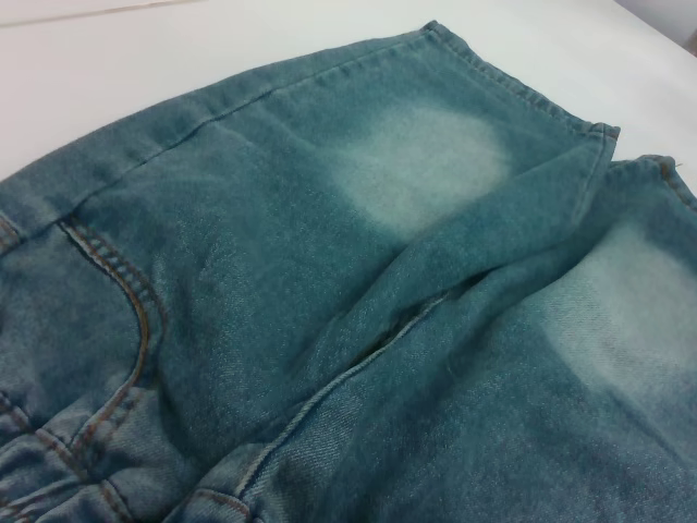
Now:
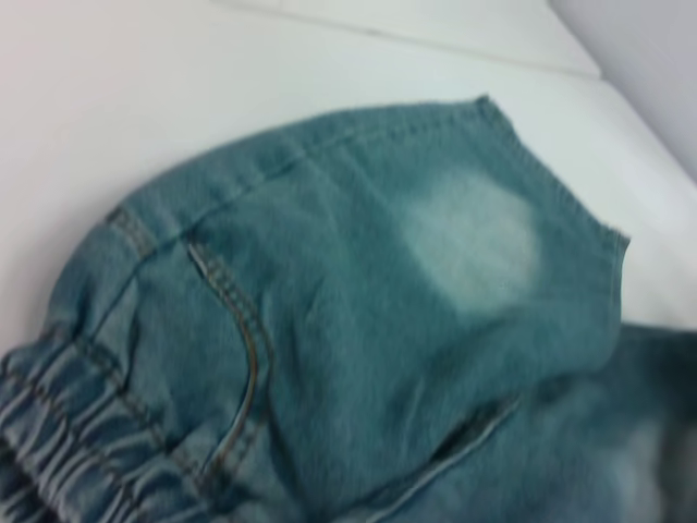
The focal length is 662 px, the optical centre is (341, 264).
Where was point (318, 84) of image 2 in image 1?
[228, 47]
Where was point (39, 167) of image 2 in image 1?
out of view
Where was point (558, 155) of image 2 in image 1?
[520, 57]
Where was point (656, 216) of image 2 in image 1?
[642, 96]
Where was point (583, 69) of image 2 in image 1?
out of view
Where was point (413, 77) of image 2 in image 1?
[339, 13]
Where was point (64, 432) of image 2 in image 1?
out of view
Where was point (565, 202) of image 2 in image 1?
[535, 107]
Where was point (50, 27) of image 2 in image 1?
out of view
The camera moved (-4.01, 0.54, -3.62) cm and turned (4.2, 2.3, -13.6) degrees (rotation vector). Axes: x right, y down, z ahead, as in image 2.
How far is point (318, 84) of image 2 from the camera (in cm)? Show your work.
Same point in image 1: (228, 47)
Lens distortion: small
With the camera's turn undone = (228, 47) rotated by (-4.2, -2.3, 13.6) degrees = (251, 75)
Disparity in x = 251 - 318 = -67 px
Pixels from centre = 251 - 341 = -90 px
Depth = (focal length * move right - pixels from centre * move ahead) / disparity = (662 * (-4.01) - (-90) * (-3.62)) / (-67) = (-2654.62 - 325.8) / (-67) = -2980.42 / (-67) = 44.5 cm
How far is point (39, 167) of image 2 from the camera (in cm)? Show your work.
Same point in image 1: out of view, so can't triangulate
Estimated depth ≈ 27.6 cm
